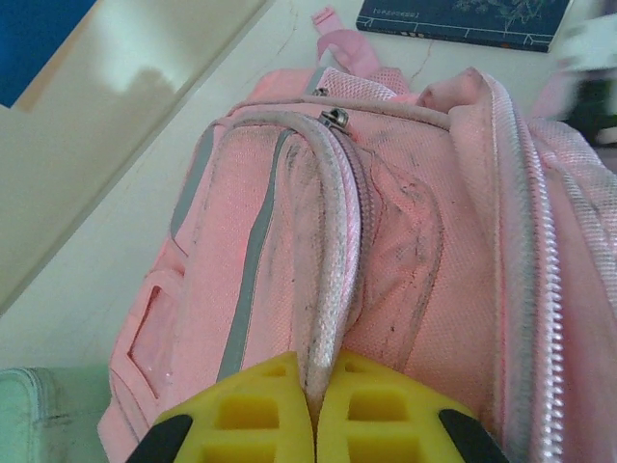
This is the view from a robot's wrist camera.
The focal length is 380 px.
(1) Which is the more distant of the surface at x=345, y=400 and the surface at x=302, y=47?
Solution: The surface at x=302, y=47
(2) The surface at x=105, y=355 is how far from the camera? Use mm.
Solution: Approximately 427mm
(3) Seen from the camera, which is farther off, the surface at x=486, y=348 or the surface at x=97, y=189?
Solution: The surface at x=97, y=189
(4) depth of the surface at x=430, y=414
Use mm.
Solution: Approximately 62mm
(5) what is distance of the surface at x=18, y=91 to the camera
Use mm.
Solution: Approximately 408mm
